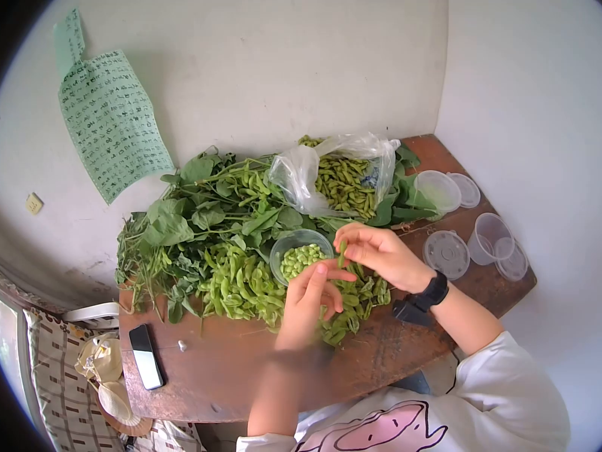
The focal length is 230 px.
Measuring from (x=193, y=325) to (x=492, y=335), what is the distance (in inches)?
23.01

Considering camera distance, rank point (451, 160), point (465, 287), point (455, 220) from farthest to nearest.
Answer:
point (451, 160), point (455, 220), point (465, 287)

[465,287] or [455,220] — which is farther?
[455,220]

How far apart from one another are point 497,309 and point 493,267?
4.19 inches

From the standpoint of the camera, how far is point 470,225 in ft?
1.520

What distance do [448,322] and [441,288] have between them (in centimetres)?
6.6

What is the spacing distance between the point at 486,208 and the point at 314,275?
531 mm

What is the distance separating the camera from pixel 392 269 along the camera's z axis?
0.291 metres

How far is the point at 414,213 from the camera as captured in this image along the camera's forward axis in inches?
16.94

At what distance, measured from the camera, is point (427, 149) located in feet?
1.969

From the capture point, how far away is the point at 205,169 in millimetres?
487

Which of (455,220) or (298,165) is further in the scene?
(455,220)

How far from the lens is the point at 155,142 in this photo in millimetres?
454

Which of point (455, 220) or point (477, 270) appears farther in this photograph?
point (455, 220)

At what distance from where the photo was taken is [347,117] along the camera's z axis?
55.9cm

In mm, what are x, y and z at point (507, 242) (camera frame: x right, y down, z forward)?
(504, 41, 398)

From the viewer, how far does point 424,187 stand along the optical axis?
0.459m

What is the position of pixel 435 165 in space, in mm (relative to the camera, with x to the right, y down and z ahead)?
(382, -176, 567)

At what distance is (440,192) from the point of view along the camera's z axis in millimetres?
448

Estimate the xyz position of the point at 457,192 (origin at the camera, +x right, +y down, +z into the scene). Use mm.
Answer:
(355, -78, 437)

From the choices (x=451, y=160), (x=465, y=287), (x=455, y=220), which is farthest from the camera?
(x=451, y=160)

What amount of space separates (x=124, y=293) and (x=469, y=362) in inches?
31.75

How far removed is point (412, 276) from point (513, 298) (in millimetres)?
346
